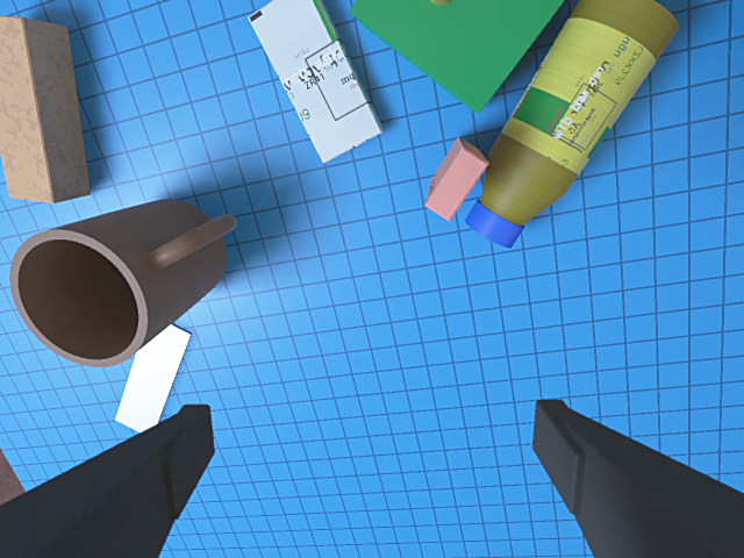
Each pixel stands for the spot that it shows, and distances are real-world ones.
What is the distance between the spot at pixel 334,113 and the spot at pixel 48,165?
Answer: 17.5 centimetres
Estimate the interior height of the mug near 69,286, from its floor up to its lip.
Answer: 8.6 centimetres
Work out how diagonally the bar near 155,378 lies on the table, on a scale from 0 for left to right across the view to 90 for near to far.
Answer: 64°
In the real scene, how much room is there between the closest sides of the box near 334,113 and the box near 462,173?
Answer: 3.8 centimetres
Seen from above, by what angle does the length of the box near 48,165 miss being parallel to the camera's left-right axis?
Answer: 85°
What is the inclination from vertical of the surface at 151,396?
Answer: 90°
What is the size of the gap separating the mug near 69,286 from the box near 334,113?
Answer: 6.0 centimetres
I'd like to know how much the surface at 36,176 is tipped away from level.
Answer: 0°
